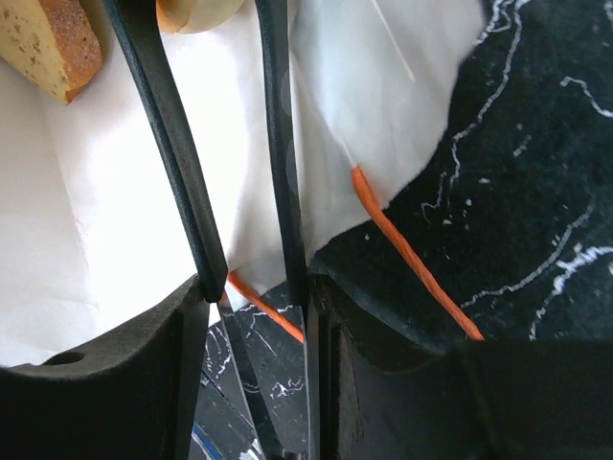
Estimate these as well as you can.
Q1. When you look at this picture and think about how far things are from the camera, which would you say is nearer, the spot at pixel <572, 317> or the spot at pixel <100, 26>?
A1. spot at pixel <572, 317>

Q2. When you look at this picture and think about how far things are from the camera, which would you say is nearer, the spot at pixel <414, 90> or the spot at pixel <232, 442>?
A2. spot at pixel <414, 90>

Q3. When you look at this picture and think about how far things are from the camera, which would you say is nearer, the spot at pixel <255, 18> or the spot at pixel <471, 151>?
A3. spot at pixel <471, 151>

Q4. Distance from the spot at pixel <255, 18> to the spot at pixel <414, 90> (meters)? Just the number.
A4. 0.059

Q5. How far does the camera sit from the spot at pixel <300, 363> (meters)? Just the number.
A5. 0.196

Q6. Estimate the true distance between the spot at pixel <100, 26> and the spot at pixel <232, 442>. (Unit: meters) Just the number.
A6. 0.260

